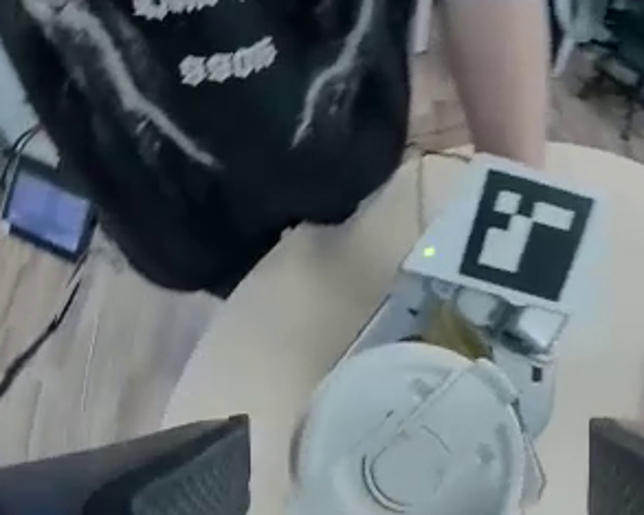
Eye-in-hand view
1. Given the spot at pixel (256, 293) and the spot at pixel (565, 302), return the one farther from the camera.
the spot at pixel (256, 293)
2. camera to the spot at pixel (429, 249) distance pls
approx. 167 mm
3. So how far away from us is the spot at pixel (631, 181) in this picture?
approx. 362 mm
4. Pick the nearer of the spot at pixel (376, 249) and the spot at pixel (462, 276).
the spot at pixel (462, 276)
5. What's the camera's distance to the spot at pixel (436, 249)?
approx. 166 mm
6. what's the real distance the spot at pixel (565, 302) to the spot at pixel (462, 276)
approx. 58 mm
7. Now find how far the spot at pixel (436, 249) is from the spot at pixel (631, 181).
approx. 468 mm
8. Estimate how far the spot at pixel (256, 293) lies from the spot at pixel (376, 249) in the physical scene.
approx. 136 mm
